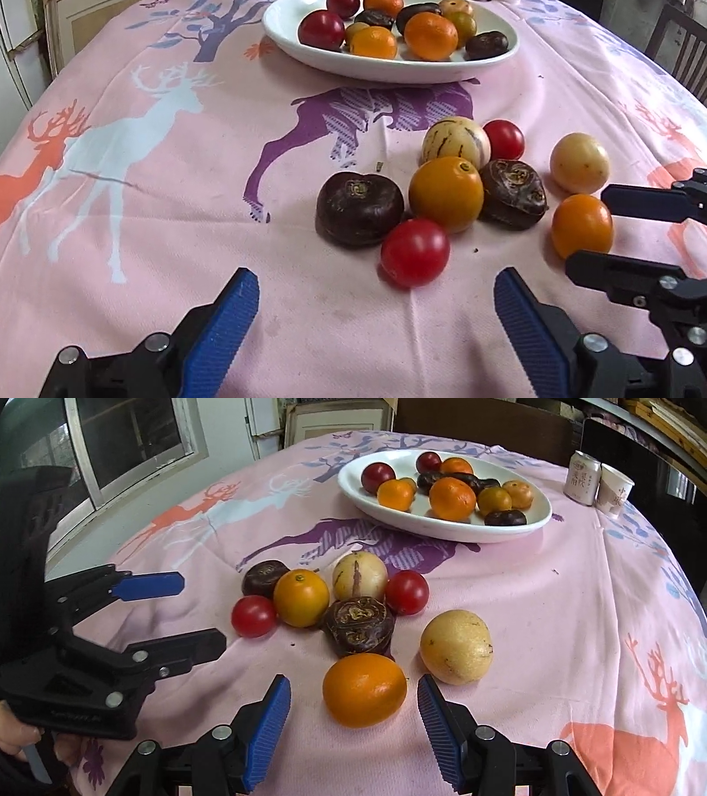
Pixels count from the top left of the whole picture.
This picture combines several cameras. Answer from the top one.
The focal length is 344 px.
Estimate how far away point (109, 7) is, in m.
0.837
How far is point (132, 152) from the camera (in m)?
0.195
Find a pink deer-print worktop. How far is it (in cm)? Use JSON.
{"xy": [157, 207], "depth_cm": 16.7}
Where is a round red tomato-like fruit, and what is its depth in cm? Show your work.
Pixel: (415, 252)
Opposite edges: (388, 280), (441, 227)
Span in the image = sqrt((441 - 388)**2 + (280 - 227)**2) = 75 px
Physical span ~ 3.2 cm
Distance from the camera = focal length * physical span / span in the image = 344 * 3.2 / 75 = 14.7 cm
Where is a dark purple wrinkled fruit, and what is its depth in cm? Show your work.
Pixel: (360, 207)
Opposite edges: (316, 207), (402, 215)
Span in the image = sqrt((402 - 316)**2 + (215 - 207)**2) = 86 px
Physical span ~ 4.1 cm
Distance from the camera = focal length * physical span / span in the image = 344 * 4.1 / 86 = 16.4 cm
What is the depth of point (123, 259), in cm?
13.9
